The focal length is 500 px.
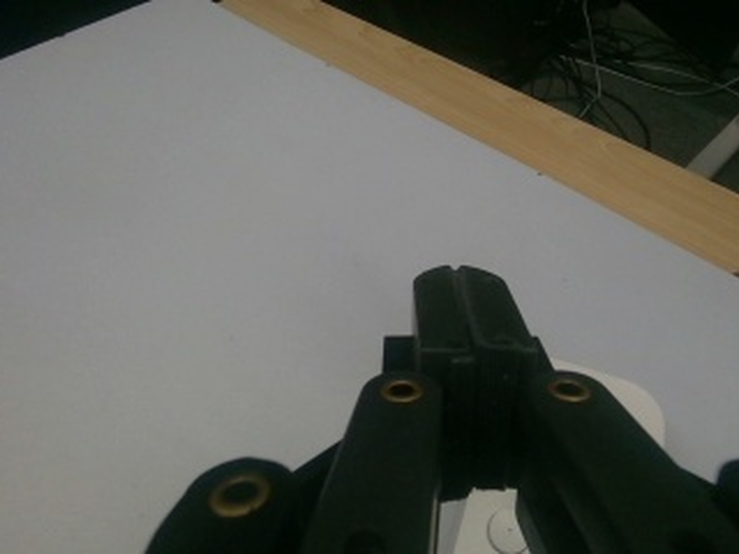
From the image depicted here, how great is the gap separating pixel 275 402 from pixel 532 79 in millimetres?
1730

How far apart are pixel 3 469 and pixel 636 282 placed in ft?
1.051

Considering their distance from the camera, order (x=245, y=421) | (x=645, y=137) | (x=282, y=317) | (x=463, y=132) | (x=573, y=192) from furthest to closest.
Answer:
1. (x=645, y=137)
2. (x=463, y=132)
3. (x=573, y=192)
4. (x=282, y=317)
5. (x=245, y=421)

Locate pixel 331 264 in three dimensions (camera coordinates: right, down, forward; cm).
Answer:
(-2.1, -0.7, 28.7)

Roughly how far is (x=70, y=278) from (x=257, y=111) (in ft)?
0.573

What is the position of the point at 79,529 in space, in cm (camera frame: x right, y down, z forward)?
(-11.5, 10.1, 20.7)

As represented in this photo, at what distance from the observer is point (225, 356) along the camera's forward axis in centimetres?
25.3

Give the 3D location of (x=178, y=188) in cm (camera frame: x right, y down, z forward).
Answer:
(-12.2, -5.7, 33.0)

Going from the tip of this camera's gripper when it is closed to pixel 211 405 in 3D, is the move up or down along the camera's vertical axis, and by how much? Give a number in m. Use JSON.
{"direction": "down", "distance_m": 0.053}

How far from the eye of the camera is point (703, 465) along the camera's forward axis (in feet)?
0.696

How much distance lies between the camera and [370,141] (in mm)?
354

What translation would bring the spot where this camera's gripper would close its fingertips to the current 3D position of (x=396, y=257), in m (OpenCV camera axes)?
(0.000, -0.018, 0.178)

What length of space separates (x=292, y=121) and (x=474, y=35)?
1.340 metres

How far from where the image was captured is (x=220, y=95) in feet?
1.292

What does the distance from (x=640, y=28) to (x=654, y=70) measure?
296 millimetres

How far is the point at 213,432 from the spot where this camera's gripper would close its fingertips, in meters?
0.159

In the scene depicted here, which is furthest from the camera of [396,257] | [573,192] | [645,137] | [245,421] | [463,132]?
[645,137]

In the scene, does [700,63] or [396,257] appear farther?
[700,63]

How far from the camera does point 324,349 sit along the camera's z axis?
0.254m

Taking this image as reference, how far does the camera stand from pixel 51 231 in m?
0.308

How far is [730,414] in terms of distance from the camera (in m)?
0.226

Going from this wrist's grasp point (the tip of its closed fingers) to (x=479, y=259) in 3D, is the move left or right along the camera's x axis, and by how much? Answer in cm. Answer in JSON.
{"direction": "right", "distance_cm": 4.8}

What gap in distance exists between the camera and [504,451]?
0.246 feet

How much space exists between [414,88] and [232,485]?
0.416 m

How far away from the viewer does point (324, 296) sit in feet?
0.898

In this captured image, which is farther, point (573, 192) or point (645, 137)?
point (645, 137)

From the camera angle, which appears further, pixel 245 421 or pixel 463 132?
pixel 463 132
